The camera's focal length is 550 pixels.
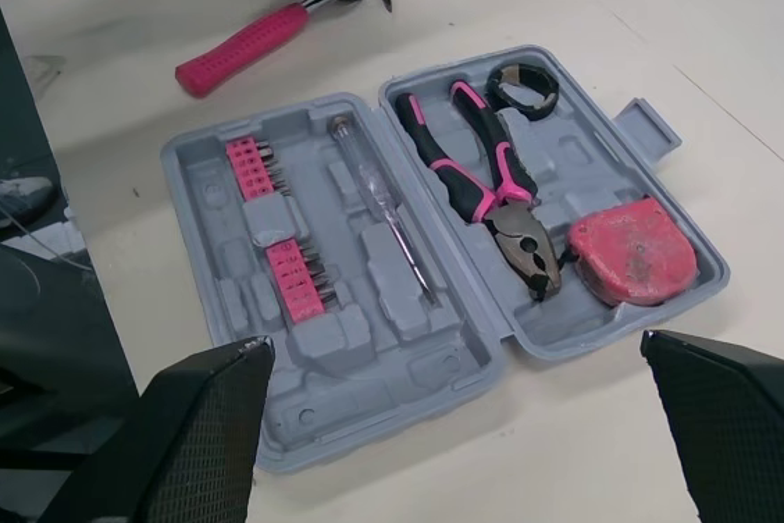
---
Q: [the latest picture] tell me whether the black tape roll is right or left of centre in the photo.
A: right
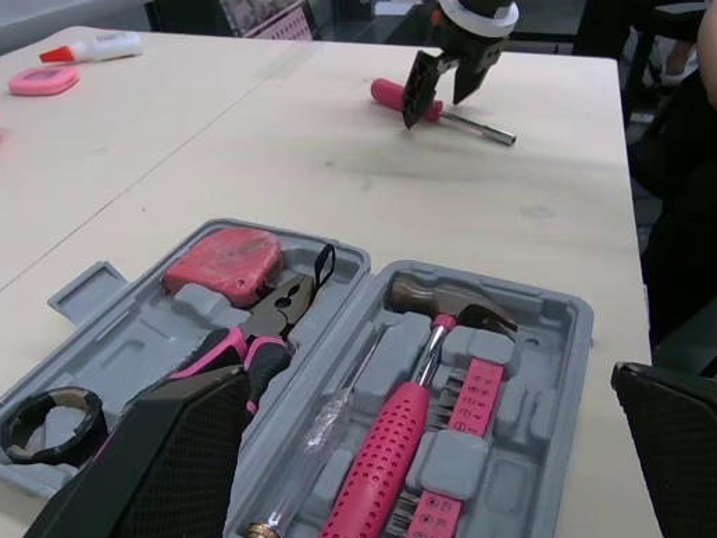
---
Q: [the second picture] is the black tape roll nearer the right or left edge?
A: left
